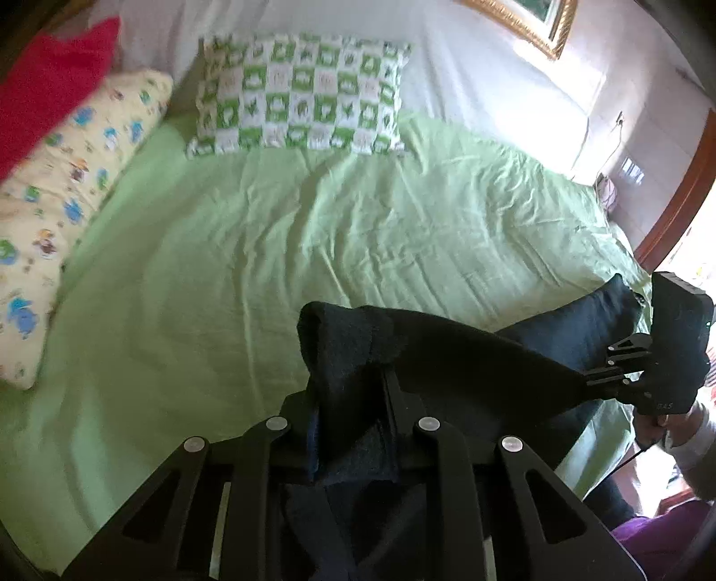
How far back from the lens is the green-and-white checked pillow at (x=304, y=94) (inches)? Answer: 12.5 in
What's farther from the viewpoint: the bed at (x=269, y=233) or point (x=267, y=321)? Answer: the bed at (x=269, y=233)
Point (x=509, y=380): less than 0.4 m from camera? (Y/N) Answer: Y
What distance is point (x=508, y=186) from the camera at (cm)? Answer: 49.3 cm
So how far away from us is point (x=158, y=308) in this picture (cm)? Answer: 18.9 cm
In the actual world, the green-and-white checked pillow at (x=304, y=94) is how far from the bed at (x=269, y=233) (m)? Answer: 0.240 m
